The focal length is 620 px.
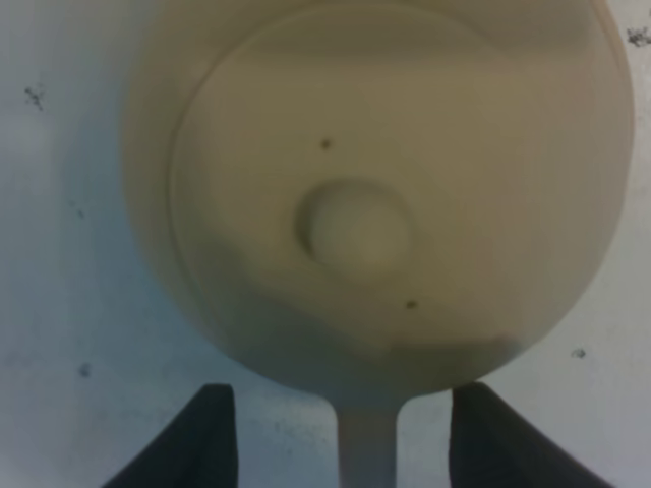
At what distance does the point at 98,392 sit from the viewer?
0.189 metres

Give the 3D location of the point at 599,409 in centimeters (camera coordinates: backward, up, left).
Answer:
(-17.3, -4.7, -7.6)

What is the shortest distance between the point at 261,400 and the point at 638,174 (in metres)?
0.116

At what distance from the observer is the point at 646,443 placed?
0.175 meters

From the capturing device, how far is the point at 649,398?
0.170 metres

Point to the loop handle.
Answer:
[365, 447]

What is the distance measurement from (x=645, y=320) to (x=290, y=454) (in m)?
0.105

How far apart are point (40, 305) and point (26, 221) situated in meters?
0.026

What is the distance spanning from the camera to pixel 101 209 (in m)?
0.168

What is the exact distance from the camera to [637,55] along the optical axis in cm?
14.2

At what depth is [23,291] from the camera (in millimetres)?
180

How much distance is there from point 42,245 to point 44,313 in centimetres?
2.1

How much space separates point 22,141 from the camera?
16.5 cm

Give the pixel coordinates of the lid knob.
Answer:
(356, 229)

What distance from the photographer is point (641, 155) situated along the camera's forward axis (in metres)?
0.148

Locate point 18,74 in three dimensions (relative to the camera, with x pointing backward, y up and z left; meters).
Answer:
(-0.159, 0.042, 0.077)
